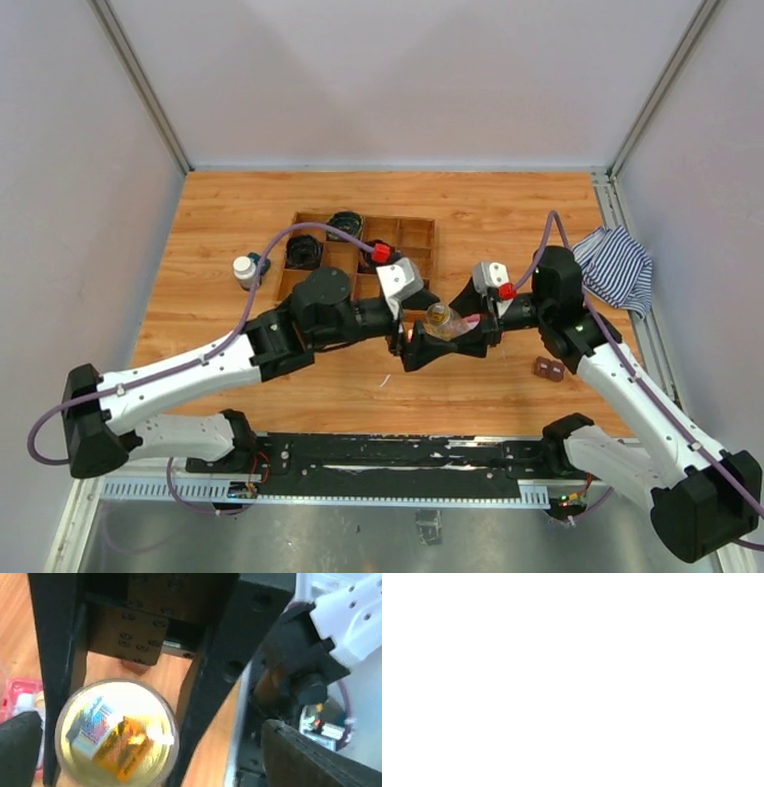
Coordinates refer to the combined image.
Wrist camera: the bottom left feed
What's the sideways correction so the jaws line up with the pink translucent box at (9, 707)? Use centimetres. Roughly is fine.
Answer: left 16 cm
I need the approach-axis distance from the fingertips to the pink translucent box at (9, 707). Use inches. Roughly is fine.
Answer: 7 in
